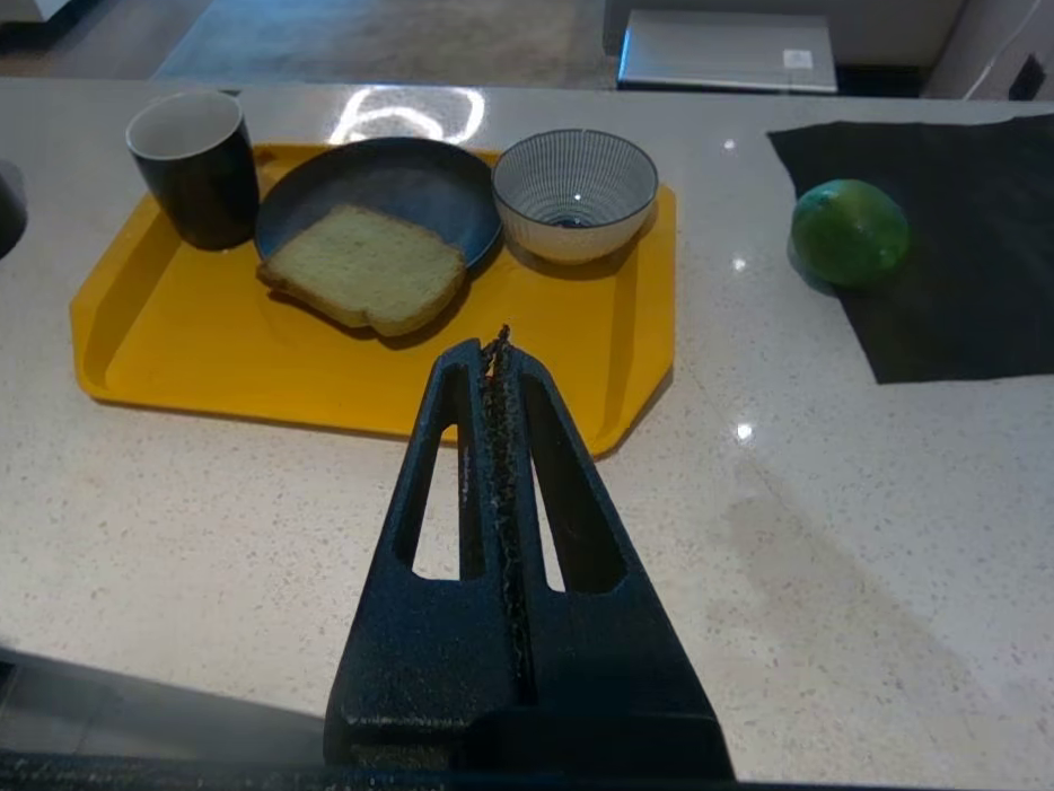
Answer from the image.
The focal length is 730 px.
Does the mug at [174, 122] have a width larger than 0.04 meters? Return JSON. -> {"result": true}
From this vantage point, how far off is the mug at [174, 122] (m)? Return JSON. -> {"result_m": 0.581}
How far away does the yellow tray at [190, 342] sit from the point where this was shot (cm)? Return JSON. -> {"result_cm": 54.9}
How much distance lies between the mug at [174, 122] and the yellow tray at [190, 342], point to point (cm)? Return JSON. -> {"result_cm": 18.3}
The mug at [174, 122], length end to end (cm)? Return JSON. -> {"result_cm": 12.3}
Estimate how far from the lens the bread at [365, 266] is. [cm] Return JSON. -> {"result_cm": 53.2}
